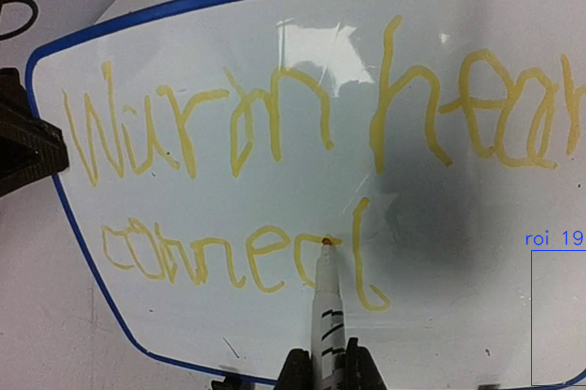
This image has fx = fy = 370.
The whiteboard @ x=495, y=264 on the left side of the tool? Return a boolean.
false
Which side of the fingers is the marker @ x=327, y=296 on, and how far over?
0.002m to the left
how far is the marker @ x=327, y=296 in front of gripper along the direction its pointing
0.023m
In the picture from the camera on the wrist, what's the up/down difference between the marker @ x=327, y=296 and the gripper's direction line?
0.004m up
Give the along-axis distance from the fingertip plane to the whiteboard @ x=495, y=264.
0.046m
